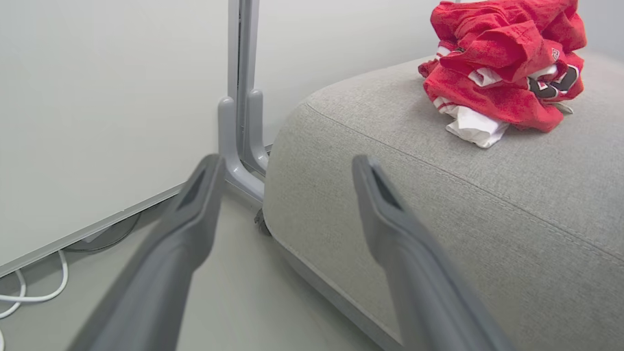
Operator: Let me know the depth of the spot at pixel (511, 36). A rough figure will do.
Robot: about 31 centimetres
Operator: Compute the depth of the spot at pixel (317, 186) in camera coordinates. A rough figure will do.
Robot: about 44 centimetres
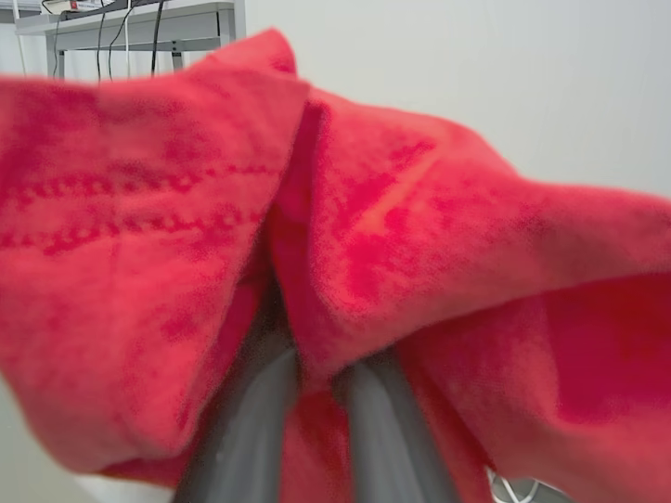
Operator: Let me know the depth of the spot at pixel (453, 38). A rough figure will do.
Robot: about 57 centimetres
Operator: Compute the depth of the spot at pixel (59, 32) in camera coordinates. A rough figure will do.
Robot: about 128 centimetres
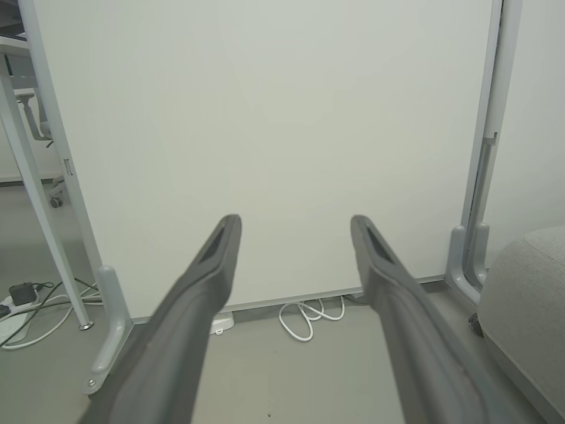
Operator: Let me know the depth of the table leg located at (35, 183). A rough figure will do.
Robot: about 78 centimetres
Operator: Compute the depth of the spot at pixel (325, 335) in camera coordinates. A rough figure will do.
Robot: about 79 centimetres
